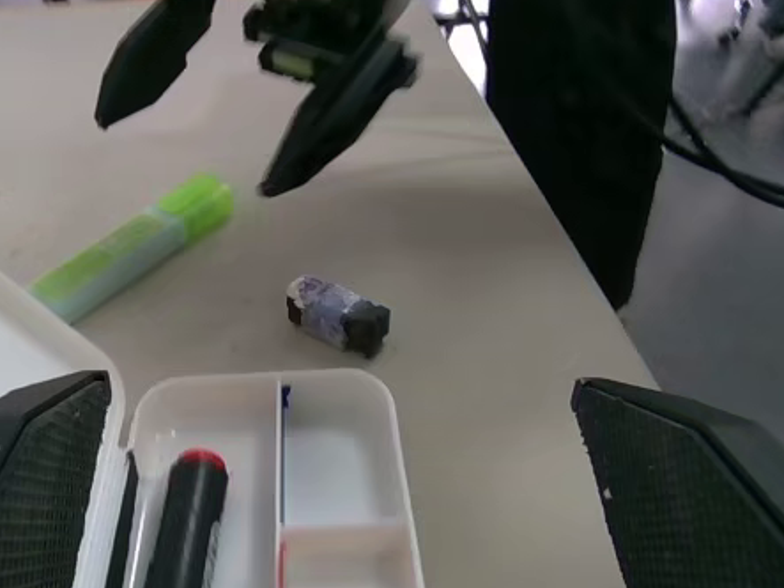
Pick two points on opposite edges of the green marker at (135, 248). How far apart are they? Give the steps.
Actual span ≈ 2.2 cm
Opposite edges: (121, 227), (149, 269)
Span in pixels = sqrt((149 - 121)^2 + (269 - 227)^2) = 50 px
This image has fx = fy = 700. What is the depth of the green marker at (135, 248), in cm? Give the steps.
Distance from the camera = focal length * actual span / span in pixels = 700 * 2.2 / 50 = 30.8 cm
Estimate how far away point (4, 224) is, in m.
0.33
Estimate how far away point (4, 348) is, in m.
0.19
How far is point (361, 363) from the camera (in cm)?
25.2
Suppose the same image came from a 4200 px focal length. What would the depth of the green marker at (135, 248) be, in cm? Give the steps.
Distance from the camera = focal length * actual span / span in pixels = 4200 * 2.2 / 50 = 184.8 cm
